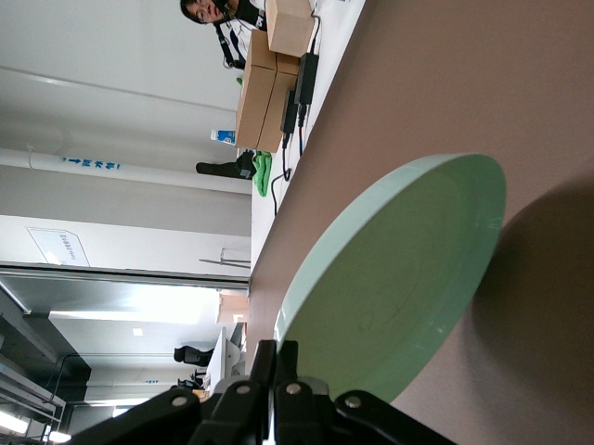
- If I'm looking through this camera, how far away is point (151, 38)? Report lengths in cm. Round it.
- 271 centimeters
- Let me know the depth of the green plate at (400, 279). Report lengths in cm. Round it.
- 20 centimeters
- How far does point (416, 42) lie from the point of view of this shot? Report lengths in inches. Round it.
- 15 inches
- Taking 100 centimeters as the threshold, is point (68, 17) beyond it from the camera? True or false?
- True
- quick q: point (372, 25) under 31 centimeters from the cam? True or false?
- False
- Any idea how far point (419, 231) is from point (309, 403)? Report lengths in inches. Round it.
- 4 inches
